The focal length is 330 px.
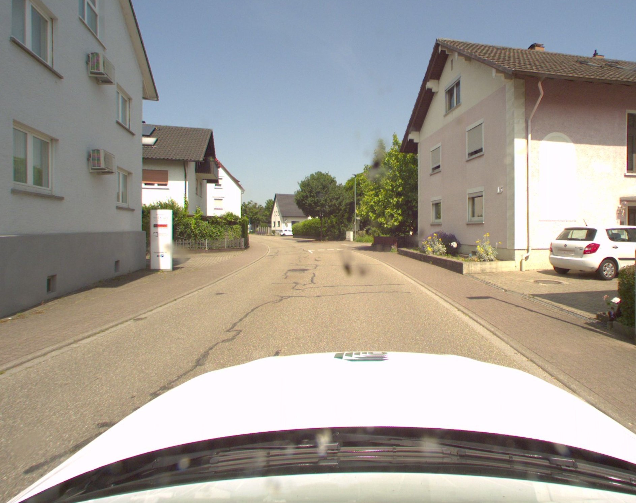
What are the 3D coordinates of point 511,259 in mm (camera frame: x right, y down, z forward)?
(6629, 287, 10425)

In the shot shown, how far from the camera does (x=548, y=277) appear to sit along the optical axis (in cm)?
881

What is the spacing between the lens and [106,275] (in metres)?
10.6

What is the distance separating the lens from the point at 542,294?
6.70 m

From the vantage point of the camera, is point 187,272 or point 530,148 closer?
point 530,148

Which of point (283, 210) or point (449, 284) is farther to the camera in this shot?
point (283, 210)

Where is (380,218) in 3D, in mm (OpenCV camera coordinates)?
(4061, -2058, 20198)

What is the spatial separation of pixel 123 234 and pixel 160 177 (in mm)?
15016

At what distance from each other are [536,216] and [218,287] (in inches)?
410

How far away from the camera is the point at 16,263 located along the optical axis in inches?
267

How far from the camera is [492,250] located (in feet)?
36.7

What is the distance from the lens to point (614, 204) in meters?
10.4

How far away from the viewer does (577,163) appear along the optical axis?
10.1 meters

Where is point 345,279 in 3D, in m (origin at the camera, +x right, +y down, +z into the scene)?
(0.93, 0.85, 10.21)

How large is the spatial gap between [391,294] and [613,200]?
9.66 meters

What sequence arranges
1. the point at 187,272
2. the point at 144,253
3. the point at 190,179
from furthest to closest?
the point at 190,179
the point at 144,253
the point at 187,272

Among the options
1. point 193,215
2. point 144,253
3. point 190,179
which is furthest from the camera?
point 190,179

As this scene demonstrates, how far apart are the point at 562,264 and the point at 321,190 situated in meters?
28.9

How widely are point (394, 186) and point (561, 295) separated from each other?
1349cm

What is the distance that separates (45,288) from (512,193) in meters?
12.7

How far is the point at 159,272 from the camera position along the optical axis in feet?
42.5

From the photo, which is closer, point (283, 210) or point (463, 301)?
point (463, 301)

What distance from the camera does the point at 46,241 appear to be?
25.0 ft
